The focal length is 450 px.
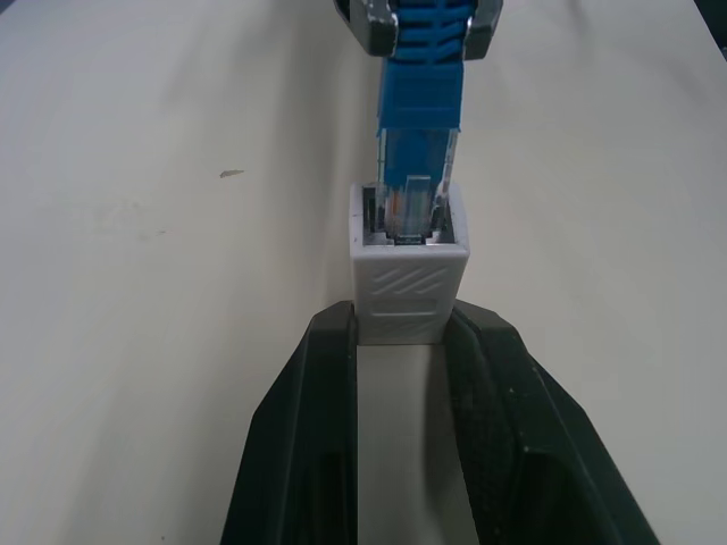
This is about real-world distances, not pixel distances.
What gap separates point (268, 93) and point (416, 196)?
102mm

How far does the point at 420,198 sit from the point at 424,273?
0.014 m

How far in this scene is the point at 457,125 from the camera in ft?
0.221

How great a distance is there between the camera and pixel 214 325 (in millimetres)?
105

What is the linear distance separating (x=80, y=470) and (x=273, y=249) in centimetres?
6.3

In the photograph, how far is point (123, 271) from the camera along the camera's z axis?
0.113 m

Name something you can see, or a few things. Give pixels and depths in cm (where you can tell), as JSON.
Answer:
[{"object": "blue cable", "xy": [418, 112]}, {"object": "white coupler", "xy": [407, 278], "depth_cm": 8.1}]

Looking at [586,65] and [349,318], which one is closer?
[349,318]

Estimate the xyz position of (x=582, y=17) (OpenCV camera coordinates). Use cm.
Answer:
(8.8, -10.4, 17.8)

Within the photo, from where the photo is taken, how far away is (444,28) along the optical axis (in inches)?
2.39

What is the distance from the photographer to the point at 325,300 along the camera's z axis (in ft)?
0.352

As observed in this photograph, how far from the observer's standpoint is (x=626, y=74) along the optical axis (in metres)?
0.160

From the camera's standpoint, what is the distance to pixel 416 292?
0.275ft

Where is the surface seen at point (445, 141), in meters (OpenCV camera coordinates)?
(0.013, -0.021, 0.069)

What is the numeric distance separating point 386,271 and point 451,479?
1.64 inches

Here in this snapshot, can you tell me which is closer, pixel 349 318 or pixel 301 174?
pixel 349 318

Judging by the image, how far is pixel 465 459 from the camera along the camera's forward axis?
80 mm

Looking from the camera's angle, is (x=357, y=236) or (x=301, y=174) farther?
(x=301, y=174)
